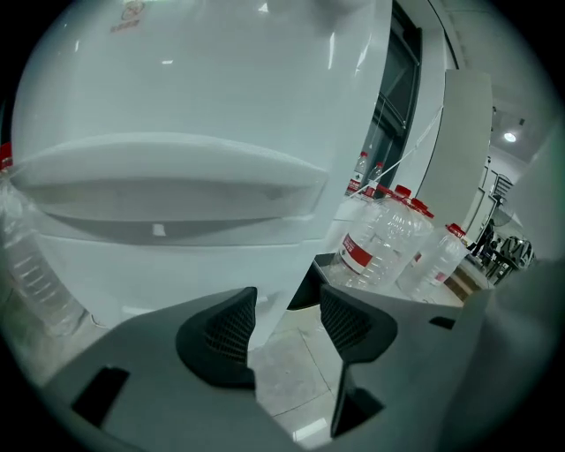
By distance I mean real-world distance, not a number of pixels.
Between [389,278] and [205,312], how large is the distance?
877mm

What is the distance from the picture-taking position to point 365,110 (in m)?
0.07

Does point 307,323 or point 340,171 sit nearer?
point 340,171

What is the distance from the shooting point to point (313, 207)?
3.87 inches

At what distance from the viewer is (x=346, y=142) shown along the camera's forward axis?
0.08 m

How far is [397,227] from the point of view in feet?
1.31

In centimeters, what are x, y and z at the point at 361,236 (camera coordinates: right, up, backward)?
(30.1, -4.9, -47.1)

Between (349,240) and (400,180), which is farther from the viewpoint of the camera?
(400,180)

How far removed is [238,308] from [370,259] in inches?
20.09

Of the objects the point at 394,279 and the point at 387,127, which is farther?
the point at 387,127

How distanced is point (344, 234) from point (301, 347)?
50.4cm

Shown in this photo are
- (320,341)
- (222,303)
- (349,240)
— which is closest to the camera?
(222,303)

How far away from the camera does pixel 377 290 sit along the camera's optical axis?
604 millimetres

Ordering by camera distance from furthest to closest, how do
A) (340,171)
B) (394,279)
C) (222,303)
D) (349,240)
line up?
(394,279) > (349,240) > (340,171) > (222,303)

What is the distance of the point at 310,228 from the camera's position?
108mm

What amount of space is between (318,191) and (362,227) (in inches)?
19.25

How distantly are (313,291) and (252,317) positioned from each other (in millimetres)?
316

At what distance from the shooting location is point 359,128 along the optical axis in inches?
3.22

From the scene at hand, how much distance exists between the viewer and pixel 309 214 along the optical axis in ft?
0.33

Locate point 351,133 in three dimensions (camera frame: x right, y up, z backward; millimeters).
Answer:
(50, 66, -80)

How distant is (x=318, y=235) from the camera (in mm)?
117

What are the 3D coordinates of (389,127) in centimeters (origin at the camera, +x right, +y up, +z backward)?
(84.9, 76.9, -75.7)

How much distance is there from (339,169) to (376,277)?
0.60 meters
